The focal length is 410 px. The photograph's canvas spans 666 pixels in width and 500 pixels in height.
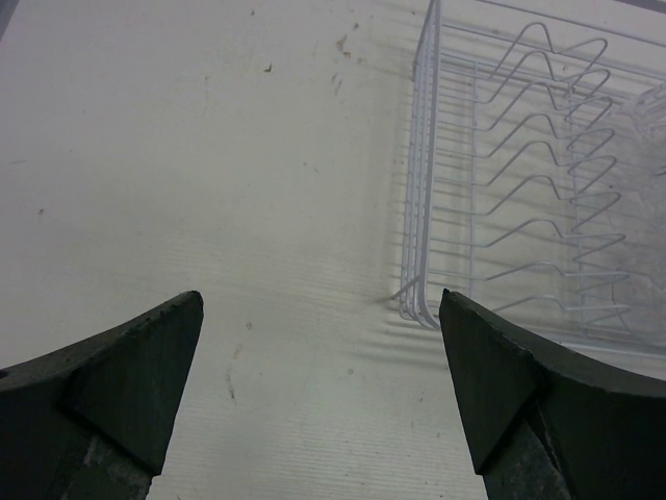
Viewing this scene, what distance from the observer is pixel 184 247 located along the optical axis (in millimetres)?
340

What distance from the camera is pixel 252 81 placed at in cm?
38.8

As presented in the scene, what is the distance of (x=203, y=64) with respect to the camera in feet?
1.258

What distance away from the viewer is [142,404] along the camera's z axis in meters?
0.104

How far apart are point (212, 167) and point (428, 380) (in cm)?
26.6

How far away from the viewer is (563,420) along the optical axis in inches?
2.77

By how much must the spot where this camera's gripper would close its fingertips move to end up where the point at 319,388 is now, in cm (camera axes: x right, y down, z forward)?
(-0.8, 8.6, 18.4)

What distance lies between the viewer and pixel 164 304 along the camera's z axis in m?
0.129

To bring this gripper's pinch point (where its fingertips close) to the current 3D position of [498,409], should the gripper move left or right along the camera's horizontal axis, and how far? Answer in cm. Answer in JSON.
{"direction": "right", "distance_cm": 4.7}

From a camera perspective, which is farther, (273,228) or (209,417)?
(273,228)

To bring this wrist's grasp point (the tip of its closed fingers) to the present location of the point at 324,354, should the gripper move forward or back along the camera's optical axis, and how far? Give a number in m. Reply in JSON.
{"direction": "forward", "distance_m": 0.191}

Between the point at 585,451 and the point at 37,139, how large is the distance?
42.4cm

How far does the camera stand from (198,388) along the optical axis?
316 mm

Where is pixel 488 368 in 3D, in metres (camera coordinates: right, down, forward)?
(0.038, 0.029, 0.104)

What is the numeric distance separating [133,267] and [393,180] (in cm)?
24.2

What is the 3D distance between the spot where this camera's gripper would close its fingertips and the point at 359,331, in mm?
207

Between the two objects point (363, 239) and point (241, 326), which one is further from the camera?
point (363, 239)

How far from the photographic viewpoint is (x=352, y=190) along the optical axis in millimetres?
379

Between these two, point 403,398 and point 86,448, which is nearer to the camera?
point 86,448

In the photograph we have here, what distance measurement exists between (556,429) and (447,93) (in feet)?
1.346

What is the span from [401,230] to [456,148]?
0.109 metres

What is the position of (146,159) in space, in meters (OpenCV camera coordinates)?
(-0.169, -0.081, 0.352)

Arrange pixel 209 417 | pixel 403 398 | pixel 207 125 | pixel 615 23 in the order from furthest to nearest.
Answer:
pixel 615 23 → pixel 207 125 → pixel 403 398 → pixel 209 417

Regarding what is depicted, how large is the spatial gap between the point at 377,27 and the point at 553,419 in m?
0.446

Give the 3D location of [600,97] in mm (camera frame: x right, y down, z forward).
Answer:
(296, -176, 454)

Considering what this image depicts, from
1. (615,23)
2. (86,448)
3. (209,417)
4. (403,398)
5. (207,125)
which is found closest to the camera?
(86,448)

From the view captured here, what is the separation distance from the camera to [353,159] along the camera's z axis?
0.386 meters
